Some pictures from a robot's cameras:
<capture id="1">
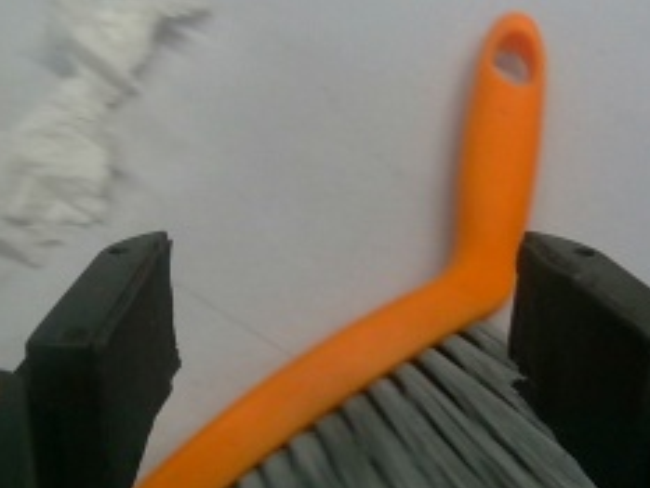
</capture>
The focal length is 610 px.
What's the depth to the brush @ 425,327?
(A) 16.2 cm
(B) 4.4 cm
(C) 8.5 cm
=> A
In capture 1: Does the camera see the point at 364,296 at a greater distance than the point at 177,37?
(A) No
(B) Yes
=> A
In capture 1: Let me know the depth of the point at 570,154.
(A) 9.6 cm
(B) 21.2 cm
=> B
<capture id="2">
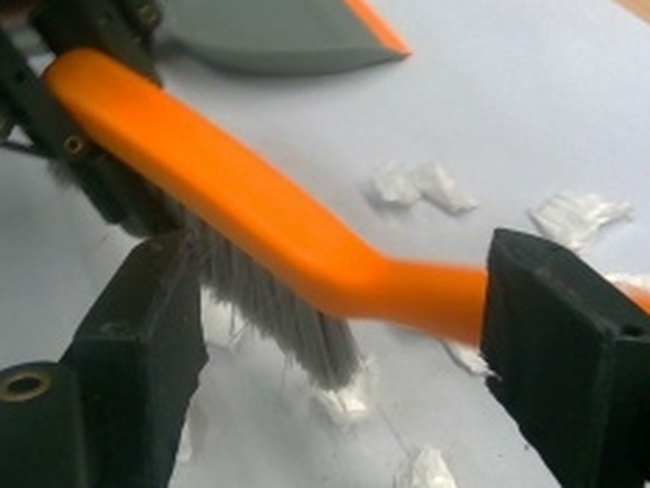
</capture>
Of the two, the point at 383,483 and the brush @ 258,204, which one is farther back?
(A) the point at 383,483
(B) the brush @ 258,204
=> A
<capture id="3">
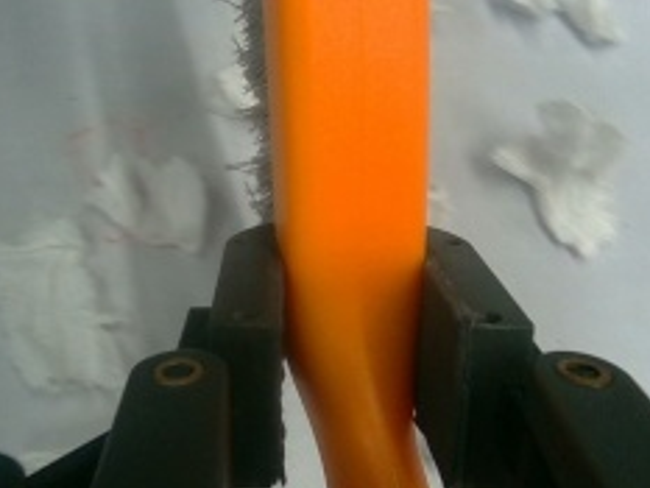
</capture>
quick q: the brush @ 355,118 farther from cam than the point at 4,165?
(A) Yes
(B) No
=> B
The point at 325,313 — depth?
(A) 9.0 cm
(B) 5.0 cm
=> A
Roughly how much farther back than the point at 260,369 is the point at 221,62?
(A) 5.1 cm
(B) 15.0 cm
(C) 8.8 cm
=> B
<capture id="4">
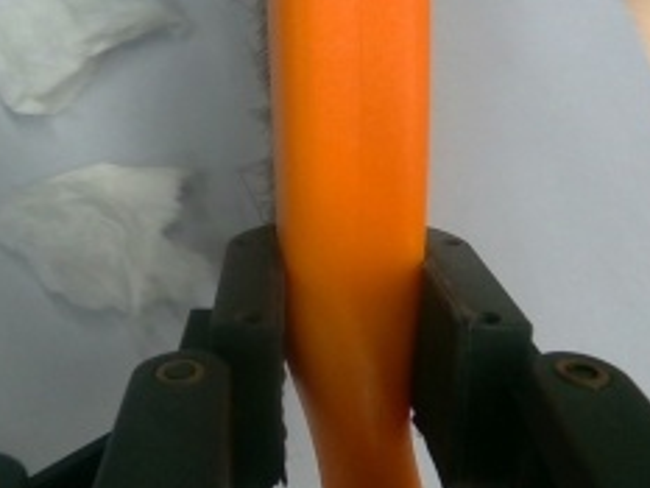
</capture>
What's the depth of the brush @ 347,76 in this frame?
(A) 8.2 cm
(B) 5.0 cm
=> A
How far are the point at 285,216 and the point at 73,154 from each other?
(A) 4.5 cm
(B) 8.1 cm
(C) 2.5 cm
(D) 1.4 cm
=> B
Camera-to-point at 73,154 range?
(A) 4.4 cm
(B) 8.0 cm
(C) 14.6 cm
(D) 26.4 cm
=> C
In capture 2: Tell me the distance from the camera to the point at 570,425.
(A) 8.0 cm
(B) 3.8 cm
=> A
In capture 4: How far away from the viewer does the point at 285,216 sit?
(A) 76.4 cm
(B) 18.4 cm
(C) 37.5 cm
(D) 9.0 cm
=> D
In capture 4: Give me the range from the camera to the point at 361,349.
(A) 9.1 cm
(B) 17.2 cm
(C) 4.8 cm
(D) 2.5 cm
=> A
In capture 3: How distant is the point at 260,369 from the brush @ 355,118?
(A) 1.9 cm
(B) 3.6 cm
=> B
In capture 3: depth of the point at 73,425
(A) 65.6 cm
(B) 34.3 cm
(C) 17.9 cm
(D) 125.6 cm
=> C
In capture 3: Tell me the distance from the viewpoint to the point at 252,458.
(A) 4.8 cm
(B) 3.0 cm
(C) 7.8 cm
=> C
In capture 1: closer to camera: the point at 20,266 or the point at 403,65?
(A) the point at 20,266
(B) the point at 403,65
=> A
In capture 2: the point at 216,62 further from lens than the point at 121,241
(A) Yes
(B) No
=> A
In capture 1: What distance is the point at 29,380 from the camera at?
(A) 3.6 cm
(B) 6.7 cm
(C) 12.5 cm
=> B
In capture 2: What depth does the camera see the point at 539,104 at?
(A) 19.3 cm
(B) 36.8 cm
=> B
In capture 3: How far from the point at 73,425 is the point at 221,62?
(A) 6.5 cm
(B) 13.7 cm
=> B
